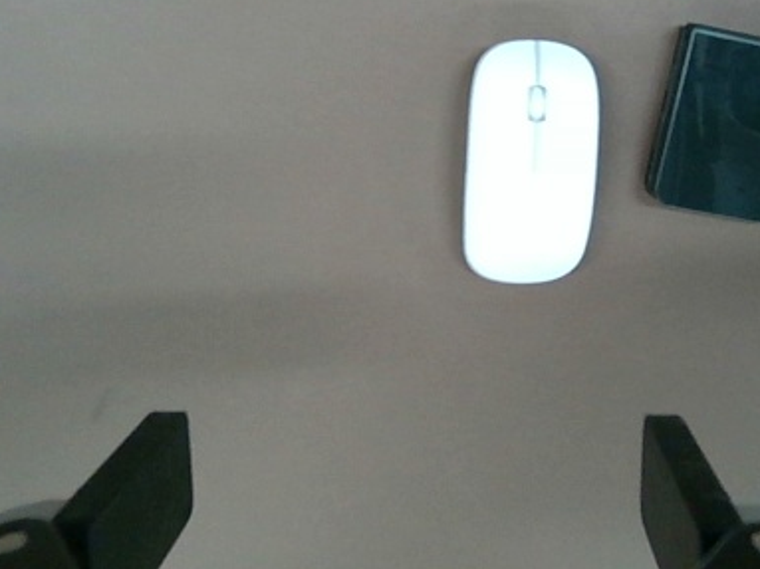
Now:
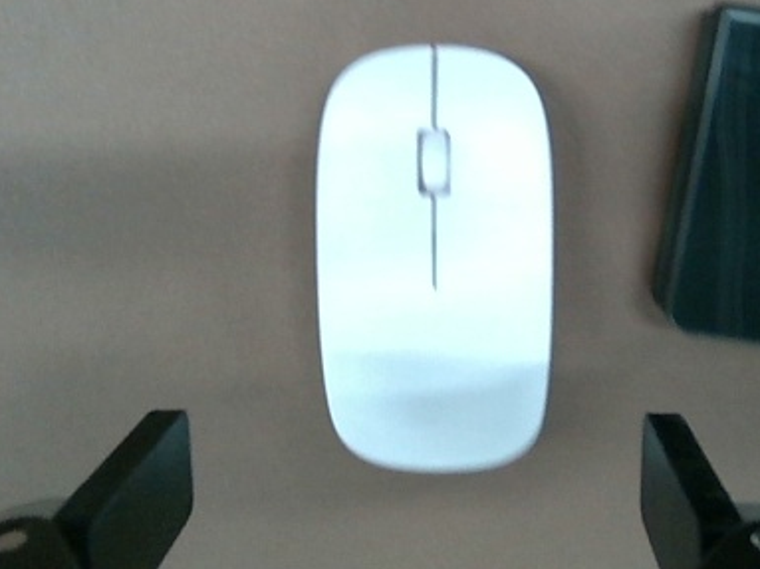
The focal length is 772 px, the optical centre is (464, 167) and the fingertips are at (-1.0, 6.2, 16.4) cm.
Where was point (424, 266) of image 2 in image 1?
[529, 160]
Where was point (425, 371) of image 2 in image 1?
[523, 222]
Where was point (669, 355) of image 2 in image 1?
[652, 221]
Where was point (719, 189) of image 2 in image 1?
[684, 127]
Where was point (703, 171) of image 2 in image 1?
[677, 117]
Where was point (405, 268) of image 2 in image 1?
[518, 162]
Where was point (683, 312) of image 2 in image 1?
[662, 194]
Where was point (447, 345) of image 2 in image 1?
[537, 208]
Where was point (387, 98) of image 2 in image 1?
[512, 67]
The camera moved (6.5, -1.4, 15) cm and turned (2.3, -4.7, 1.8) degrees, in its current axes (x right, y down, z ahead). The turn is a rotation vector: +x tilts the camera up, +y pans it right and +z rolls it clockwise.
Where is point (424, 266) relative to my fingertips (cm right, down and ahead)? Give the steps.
Match in image 1: (529, 160)
Lens distortion: small
Without the rotation = (529, 160) rotated by (-2.3, 4.7, -1.8) degrees = (594, 188)
Shift in x = 594 - 424 = 170 px
Pixels from centre = 594 - 464 = 130 px
Depth = (focal length * move right - pixels from centre * move ahead) / shift = (772 * 6.5 - 130 * 15) / 170 = (5018 - 1950) / 170 = 3068 / 170 = 18.0 cm
Right of the camera = (x - centre x) * depth / focal length = (424 - 464) * 18.0 / 772 = -0.9 cm
Down from the camera = (y - centre y) * depth / focal length = (266 - 167) * 18.0 / 772 = 2.3 cm
From the fingertips = (right, down, depth) - fingertips = (-0.9, 2.3, 18.0) - (-1.0, 6.2, 16.4) = (0.1, -3.9, 1.6) cm
Between the fingers? no
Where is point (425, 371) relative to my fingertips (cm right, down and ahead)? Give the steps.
Match in image 1: (523, 222)
Lens distortion: small
Without the rotation = (523, 222) rotated by (-2.3, 4.7, -1.8) degrees = (590, 251)
Shift in x = 590 - 425 = 165 px
Pixels from centre = 590 - 464 = 126 px
Depth = (focal length * move right - pixels from centre * move ahead) / shift = (772 * 6.5 - 126 * 15) / 165 = (5018 - 1890) / 165 = 3128 / 165 = 19.0 cm
Right of the camera = (x - centre x) * depth / focal length = (425 - 464) * 19.0 / 772 = -1.0 cm
Down from the camera = (y - centre y) * depth / focal length = (371 - 167) * 19.0 / 772 = 5.0 cm
From the fingertips = (right, down, depth) - fingertips = (-1.0, 5.0, 19.0) - (-1.0, 6.2, 16.4) = (0.0, -1.2, 2.6) cm
Between the fingers? no
